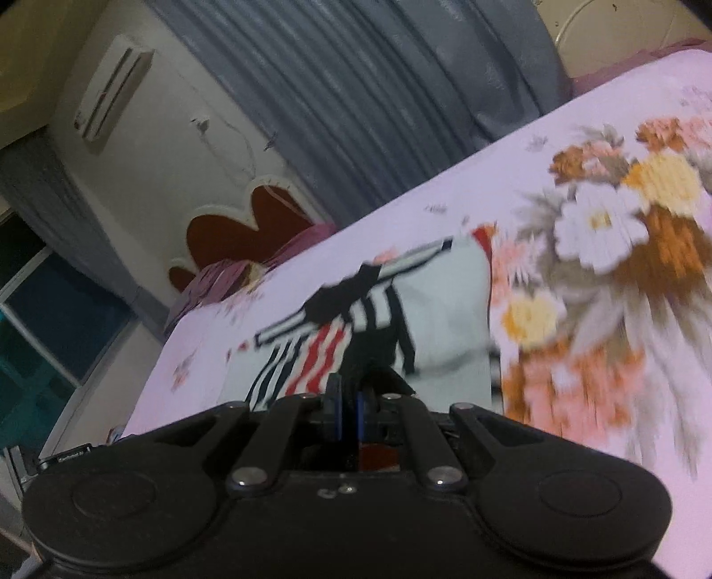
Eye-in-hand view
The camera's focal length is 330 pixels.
farther item, the spot at pixel <529, 107> vs the spot at pixel <347, 116> ... The spot at pixel <347, 116>
Distance (the spot at pixel <347, 116>, the spot at pixel <424, 349>) ... 60.6 in
direct distance the spot at pixel <140, 414>–the spot at pixel <529, 107> ... 78.9 in
depth at the spot at pixel <277, 87> ... 56.2 in
measured depth of the spot at pixel <140, 414> ... 30.7 in
farther item, the spot at pixel <317, 248> vs the spot at pixel <424, 349> ... The spot at pixel <317, 248>
camera range to the spot at pixel <260, 380> ... 20.2 in
